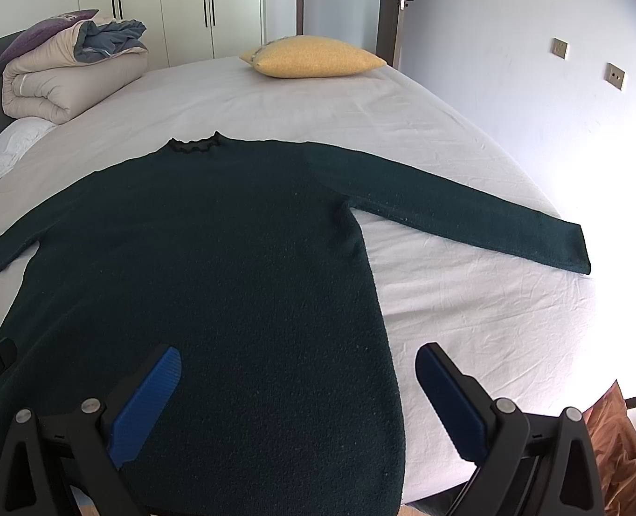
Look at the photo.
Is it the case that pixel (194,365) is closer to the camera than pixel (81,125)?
yes
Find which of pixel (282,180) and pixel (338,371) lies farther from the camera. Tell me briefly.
Pixel (282,180), I'd say.
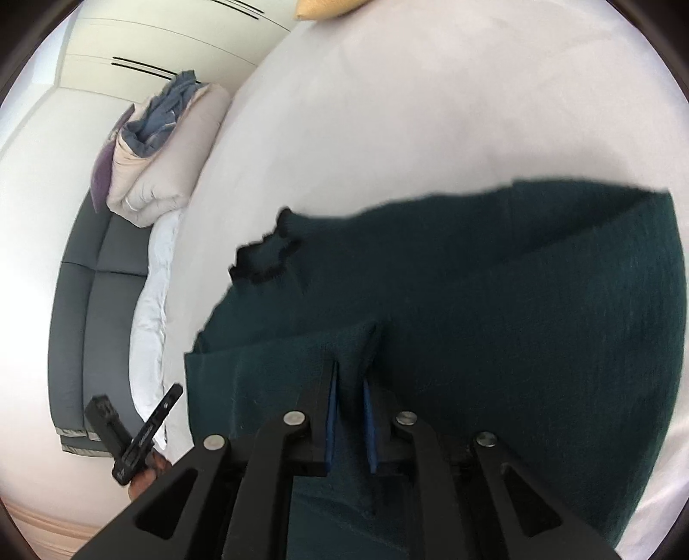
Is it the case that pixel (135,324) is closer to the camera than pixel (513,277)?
no
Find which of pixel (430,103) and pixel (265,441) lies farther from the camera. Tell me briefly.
Pixel (430,103), I'd say.
